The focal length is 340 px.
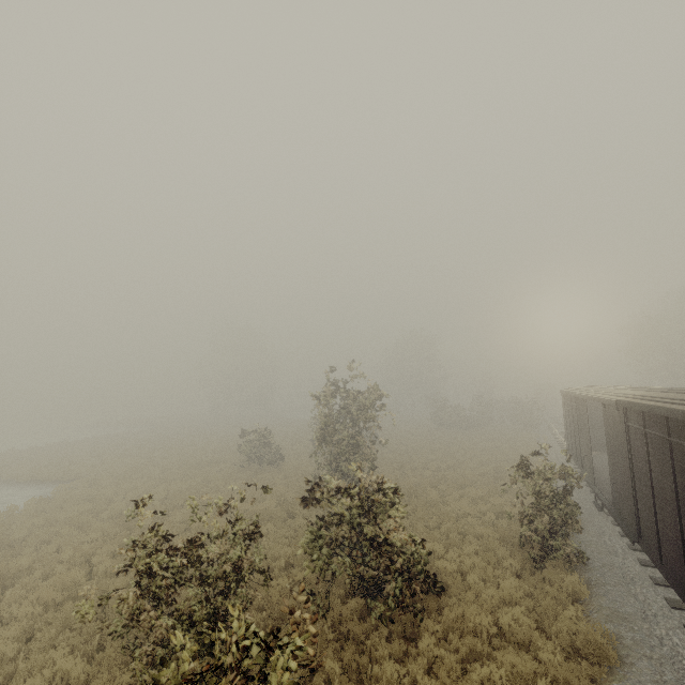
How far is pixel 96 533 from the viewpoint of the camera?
43.7 feet

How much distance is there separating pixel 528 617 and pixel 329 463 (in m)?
11.0

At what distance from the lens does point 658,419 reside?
694 centimetres

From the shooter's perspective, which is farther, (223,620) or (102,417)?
(102,417)

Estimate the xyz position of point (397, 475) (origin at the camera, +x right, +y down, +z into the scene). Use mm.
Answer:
(3350, 8097, 20812)

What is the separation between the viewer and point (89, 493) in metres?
18.4

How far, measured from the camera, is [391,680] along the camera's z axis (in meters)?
6.69

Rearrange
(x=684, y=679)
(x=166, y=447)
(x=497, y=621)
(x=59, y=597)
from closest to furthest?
(x=684, y=679) → (x=497, y=621) → (x=59, y=597) → (x=166, y=447)

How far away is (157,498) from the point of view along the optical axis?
1764 centimetres

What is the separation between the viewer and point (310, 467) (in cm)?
2325

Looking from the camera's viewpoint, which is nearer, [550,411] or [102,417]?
[550,411]

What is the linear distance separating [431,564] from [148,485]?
16.6m

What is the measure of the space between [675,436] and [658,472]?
1.44m

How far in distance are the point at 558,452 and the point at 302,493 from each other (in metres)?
20.4

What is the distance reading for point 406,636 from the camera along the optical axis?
823 cm

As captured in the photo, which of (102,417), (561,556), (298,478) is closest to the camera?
(561,556)

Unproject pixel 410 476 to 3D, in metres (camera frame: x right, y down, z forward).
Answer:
(3.98, 7.87, 20.06)

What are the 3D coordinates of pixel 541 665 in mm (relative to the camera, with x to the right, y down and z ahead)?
(3863, 6279, 6664)

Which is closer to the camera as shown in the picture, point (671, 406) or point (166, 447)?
point (671, 406)

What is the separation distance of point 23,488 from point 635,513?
1208 inches

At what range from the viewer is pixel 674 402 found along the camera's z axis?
21.6ft

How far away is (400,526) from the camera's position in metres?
8.98
